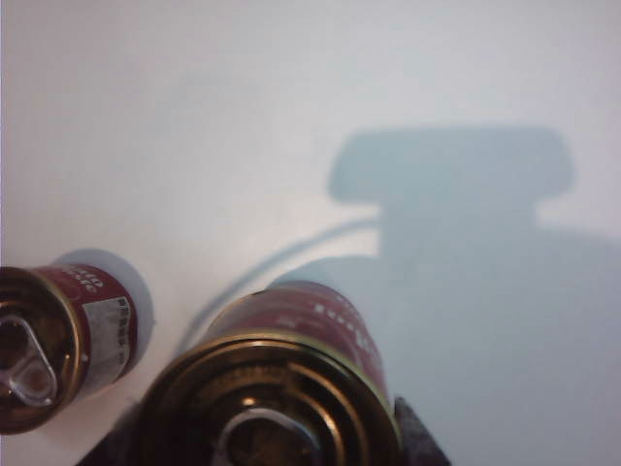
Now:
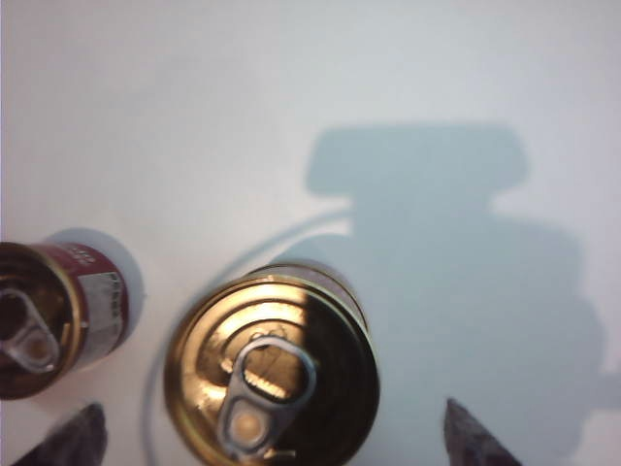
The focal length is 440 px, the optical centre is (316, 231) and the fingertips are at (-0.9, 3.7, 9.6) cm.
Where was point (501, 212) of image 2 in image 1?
[541, 226]
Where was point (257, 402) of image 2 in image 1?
out of view
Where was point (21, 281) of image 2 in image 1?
[23, 307]
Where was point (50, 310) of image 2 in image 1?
[52, 339]
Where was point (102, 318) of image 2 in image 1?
[105, 349]
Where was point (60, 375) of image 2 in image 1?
[60, 408]
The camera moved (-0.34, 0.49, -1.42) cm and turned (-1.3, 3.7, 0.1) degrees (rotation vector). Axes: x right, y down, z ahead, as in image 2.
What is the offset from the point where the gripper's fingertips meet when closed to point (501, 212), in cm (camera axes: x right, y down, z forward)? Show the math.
In image 1: (541, 226)
Lens distortion: small
Corrected for the turn = (541, 226) rotated by (1.3, -3.7, -0.1) degrees = (506, 216)
Disparity in x = 506 − 501 = 5 px, too small to triangulate
Estimated depth ≈ 17.6 cm
Right of the camera = (x − centre x) × depth / focal length = (501 − 316) × 17.6 / 440 = 7.4 cm
Down from the camera = (y − centre y) × depth / focal length = (212 − 231) × 17.6 / 440 = -0.8 cm
From the fingertips = (right, down, depth) − fingertips = (7.4, -0.8, 17.6) − (-0.9, 3.7, 9.6) = (8.3, -4.5, 8.0) cm
Would the fingertips close on that exact spot? no
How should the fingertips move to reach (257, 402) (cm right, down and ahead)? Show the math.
In image 1: out of view, so can't triangulate
Estimated depth ≈ 11.0 cm
Right of the camera = (x − centre x) × depth / focal length = (257 − 316) × 11.0 / 440 = -1.5 cm
Down from the camera = (y − centre y) × depth / focal length = (402 − 231) × 11.0 / 440 = 4.3 cm
From the fingertips = (right, down, depth) − fingertips = (-1.5, 4.3, 11.0) − (-0.9, 3.7, 9.6) = (-0.6, 0.6, 1.4) cm
Would the fingertips close on that exact spot? maybe
